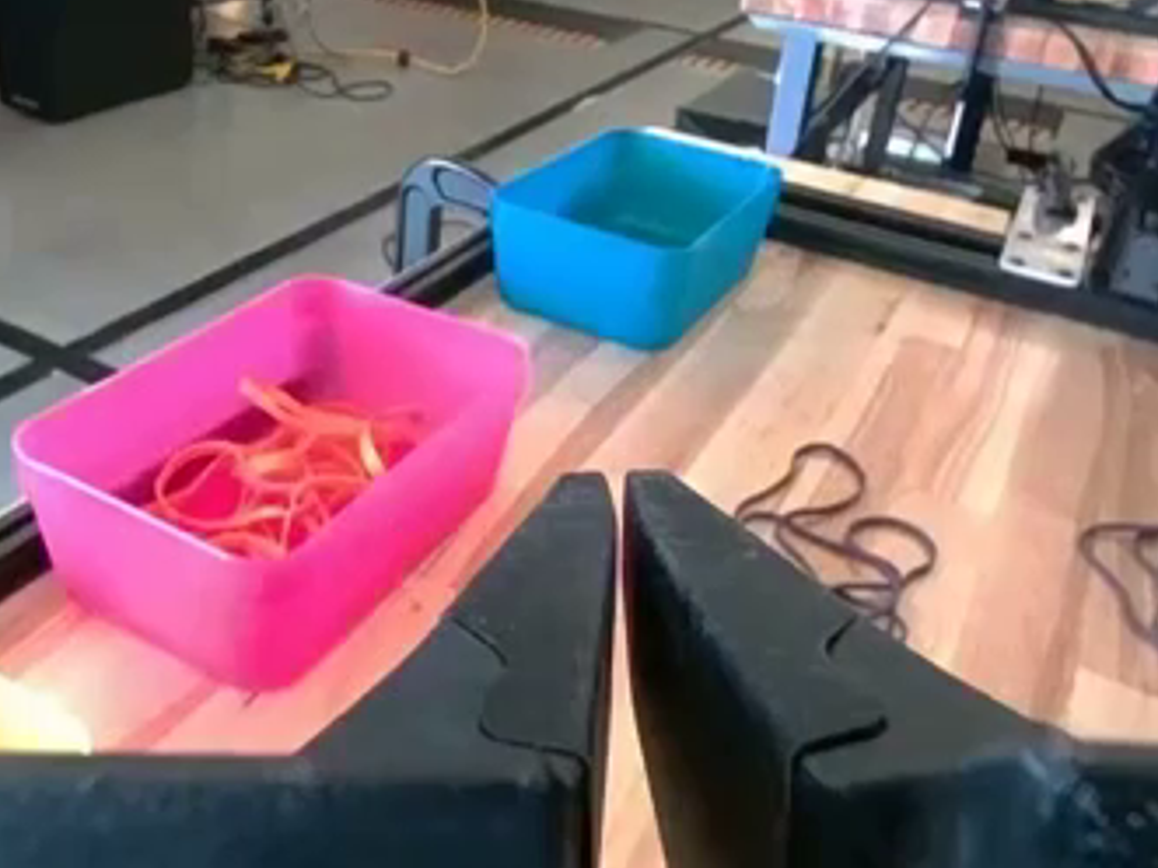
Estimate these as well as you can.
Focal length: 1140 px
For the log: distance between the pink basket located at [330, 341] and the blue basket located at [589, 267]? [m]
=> about 0.159 metres
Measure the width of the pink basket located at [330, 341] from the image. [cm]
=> about 20.3 centimetres
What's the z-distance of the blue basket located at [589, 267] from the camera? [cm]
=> about 62.9 centimetres
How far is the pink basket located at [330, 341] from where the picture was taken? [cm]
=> about 54.4 centimetres
